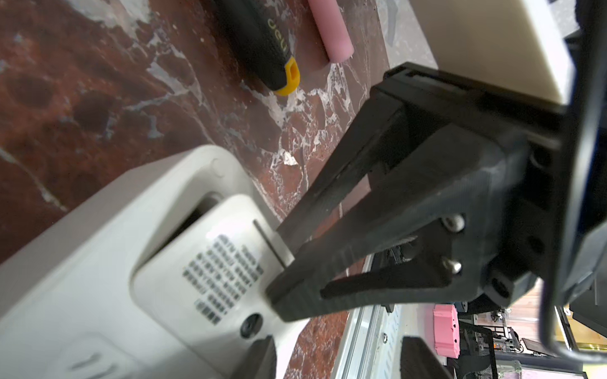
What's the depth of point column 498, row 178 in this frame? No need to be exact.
74 mm.
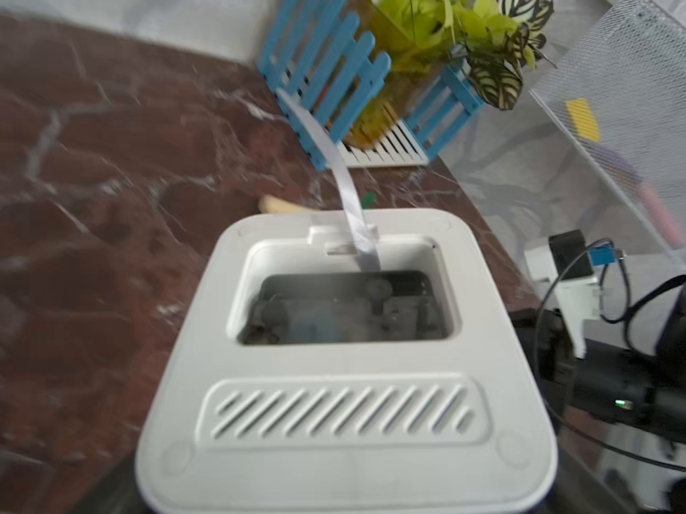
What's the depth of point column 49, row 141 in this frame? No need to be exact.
304 mm.
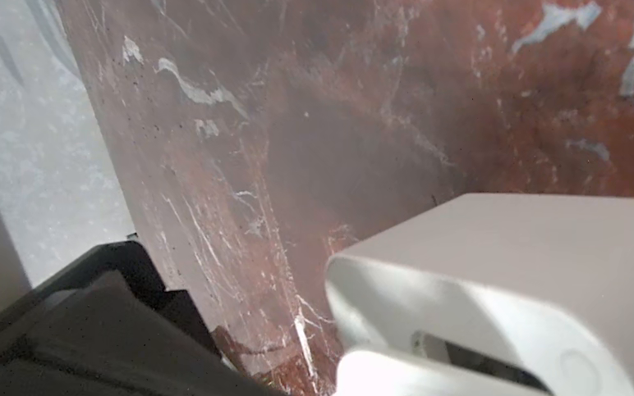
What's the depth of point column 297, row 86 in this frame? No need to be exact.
203 mm.
